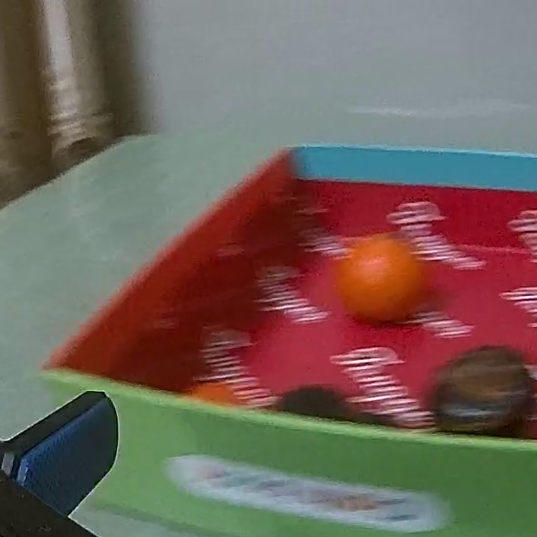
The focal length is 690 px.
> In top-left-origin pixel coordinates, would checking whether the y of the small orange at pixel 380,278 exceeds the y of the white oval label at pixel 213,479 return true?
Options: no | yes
no
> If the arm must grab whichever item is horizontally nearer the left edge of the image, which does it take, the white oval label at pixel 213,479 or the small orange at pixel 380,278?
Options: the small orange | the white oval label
the white oval label
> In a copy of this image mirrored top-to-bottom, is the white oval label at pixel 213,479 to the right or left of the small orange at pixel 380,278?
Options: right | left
left
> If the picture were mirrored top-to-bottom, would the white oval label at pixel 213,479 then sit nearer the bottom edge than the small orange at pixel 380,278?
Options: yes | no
no
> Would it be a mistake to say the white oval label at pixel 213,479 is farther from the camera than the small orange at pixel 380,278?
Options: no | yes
yes
